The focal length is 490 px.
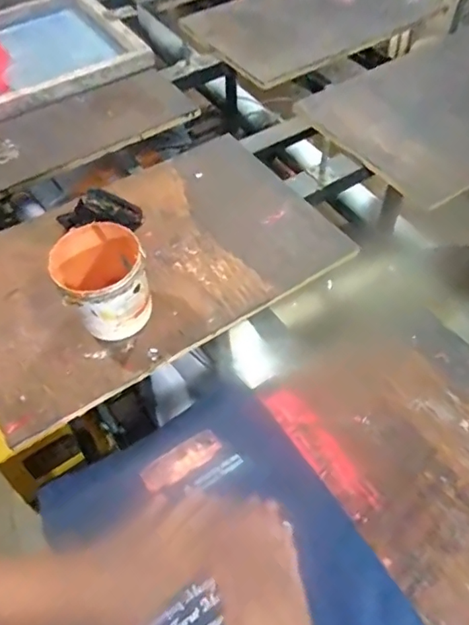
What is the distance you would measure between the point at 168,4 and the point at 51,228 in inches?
40.48

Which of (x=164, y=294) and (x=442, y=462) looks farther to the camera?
(x=164, y=294)

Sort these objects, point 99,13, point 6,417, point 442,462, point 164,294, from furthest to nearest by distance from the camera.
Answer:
point 99,13
point 164,294
point 6,417
point 442,462

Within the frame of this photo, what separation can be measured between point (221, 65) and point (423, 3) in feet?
2.097

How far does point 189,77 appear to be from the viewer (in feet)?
4.205

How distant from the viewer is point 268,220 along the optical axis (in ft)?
2.907

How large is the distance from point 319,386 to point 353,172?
51.2cm

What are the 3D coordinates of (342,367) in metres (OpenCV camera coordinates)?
(0.152, 0.077, 0.690)

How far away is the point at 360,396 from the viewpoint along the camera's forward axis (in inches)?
26.00

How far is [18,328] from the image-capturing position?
0.749 metres

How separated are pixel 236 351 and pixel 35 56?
3.106 ft

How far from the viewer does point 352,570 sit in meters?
0.542

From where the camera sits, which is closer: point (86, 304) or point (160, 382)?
point (86, 304)

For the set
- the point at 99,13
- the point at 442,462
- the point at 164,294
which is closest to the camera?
the point at 442,462

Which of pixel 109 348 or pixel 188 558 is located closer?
pixel 188 558

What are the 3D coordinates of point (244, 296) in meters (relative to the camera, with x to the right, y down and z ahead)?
(0.016, -0.024, 0.763)

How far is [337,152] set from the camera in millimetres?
1004

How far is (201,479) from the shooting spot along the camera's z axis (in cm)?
60.5

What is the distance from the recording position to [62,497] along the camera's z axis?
2.006 feet

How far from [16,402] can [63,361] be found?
0.083 m

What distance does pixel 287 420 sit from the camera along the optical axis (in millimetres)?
645

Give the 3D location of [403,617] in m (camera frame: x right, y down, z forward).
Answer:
(0.177, 0.318, 0.512)

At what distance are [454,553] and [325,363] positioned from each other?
273mm
